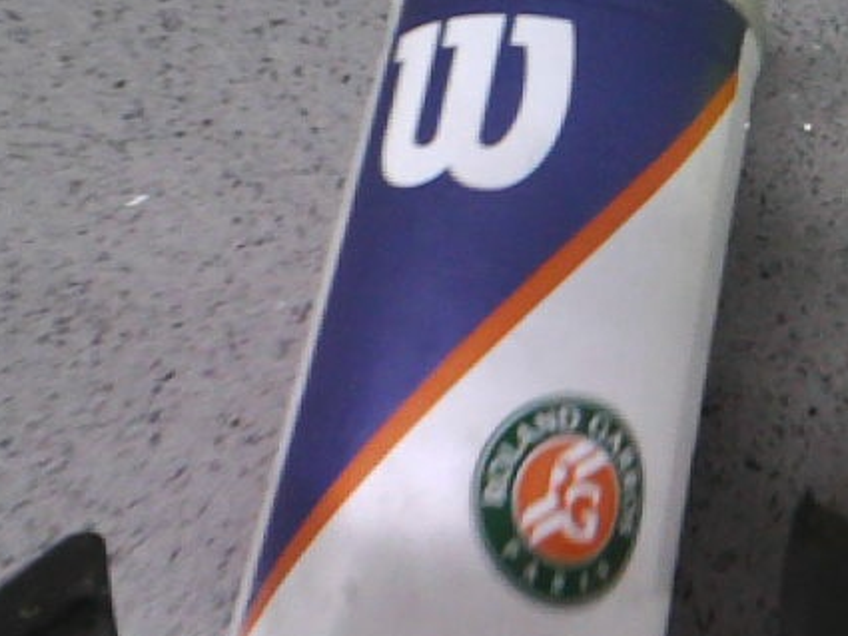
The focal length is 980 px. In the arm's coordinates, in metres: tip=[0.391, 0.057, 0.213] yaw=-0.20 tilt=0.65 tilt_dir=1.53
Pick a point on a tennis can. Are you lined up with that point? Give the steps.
Tennis can: at (447, 631)
Where the gripper would land, going straight down: (477, 595)
Gap right in the picture ≈ -0.004 m
Gap up in the picture ≈ -0.005 m
Picture right, in the arm's axes = (cos(yaw), sin(yaw)) = (cos(-0.20), sin(-0.20)) = (0.980, -0.199)
Picture up, in the arm's axes = (-sin(yaw), cos(yaw)) = (0.199, 0.980)
Move = gap right × picture right + gap up × picture up = -0.004 × (0.980, -0.199) + (-0.005) × (0.199, 0.980) = (-0.005, -0.004) m
Target = tip + move = (0.391, 0.057) + (-0.005, -0.004) = (0.386, 0.053) m
Distance to move = √((-0.005)² + (-0.004)²) = 0.006 m
Lined up (within 0.02 m)? 0.006 < 0.02, so yes
